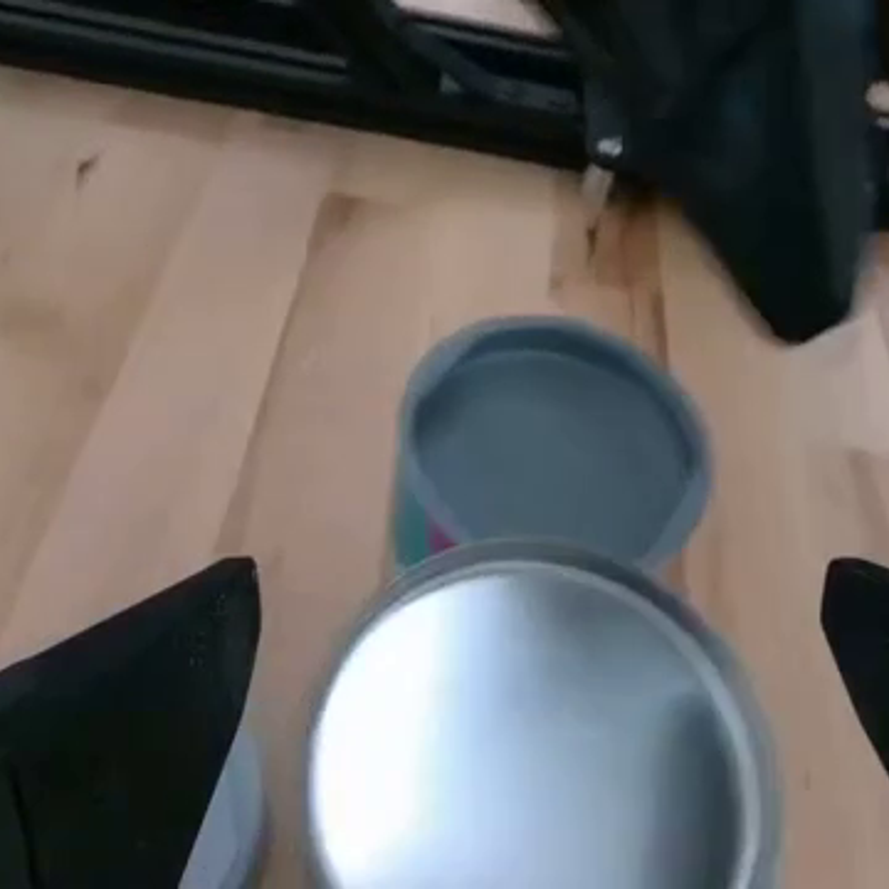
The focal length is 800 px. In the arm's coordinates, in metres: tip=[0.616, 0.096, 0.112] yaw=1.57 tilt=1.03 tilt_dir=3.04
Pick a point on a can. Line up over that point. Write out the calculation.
Can: pixel (551, 445)
Where the gripper would land: (533, 635)
Gap right in the image ≈ 0.009 m
Gap up in the image ≈ 0.051 m
Image right, in the arm's axes = (cos(yaw), sin(yaw)) = (cos(1.57), sin(1.57)) = (0.001, 1.000)
Image up, in the arm's axes = (-sin(yaw), cos(yaw)) = (-1.000, 0.001)
Move = gap right × image right + gap up × image up = 0.009 × (0.001, 1.000) + 0.051 × (-1.000, 0.001) = (-0.051, 0.009) m
Target = tip + move = (0.616, 0.096) + (-0.051, 0.009) = (0.565, 0.105) m
Length of the move = √((-0.051)² + 0.009²) = 0.052 m
Lined up before moving (within 0.02 m)? 0.052 ≥ 0.02, so no
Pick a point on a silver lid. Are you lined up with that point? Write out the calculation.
Silver lid: pixel (542, 737)
Where the gripper would land: (533, 635)
Gap right in the image ≈ 0.001 m
Gap up in the image ≈ -0.015 m
Image right, in the arm's axes = (cos(yaw), sin(yaw)) = (cos(1.57), sin(1.57)) = (0.001, 1.000)
Image up, in the arm's axes = (-sin(yaw), cos(yaw)) = (-1.000, 0.001)
Move = gap right × image right + gap up × image up = 0.001 × (0.001, 1.000) + (-0.015) × (-1.000, 0.001) = (0.015, 0.001) m
Target = tip + move = (0.616, 0.096) + (0.015, 0.001) = (0.631, 0.097) m
Length of the move = √(0.015² + 0.001²) = 0.015 m
Lined up (within 0.02 m)? 0.015 < 0.02, so yes
